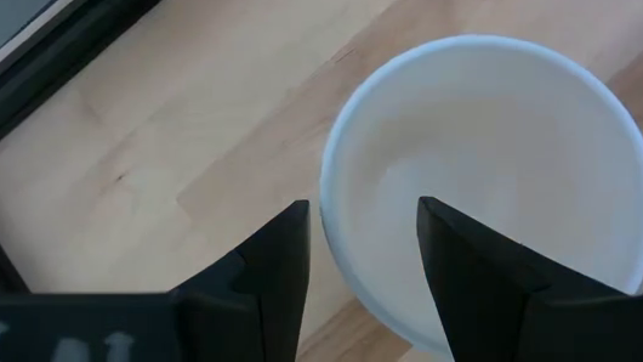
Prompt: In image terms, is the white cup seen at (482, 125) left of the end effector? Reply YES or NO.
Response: NO

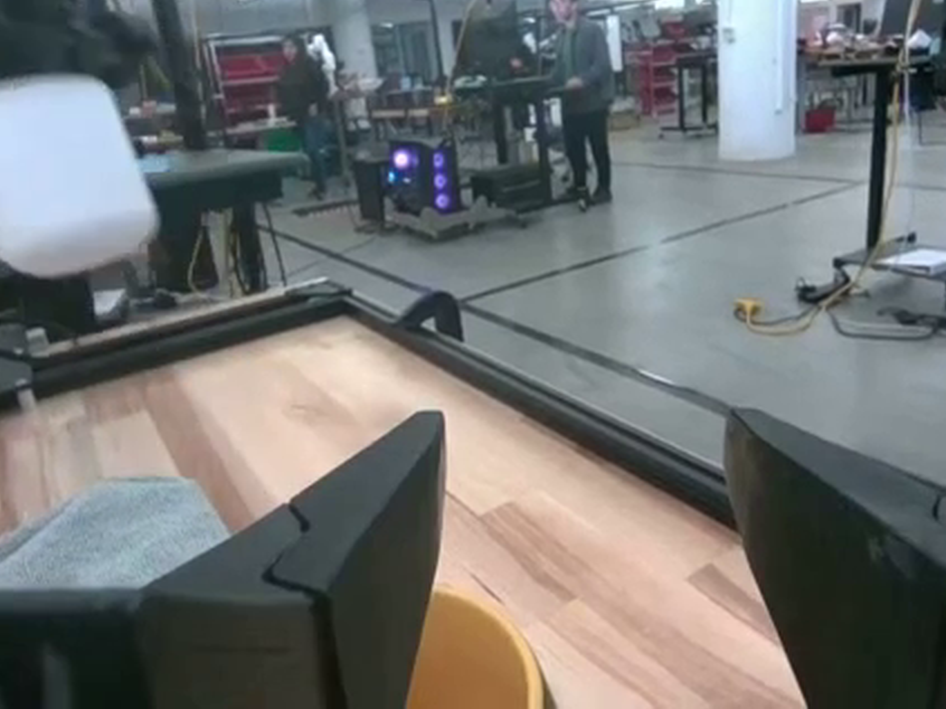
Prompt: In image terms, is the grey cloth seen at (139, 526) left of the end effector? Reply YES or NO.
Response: YES

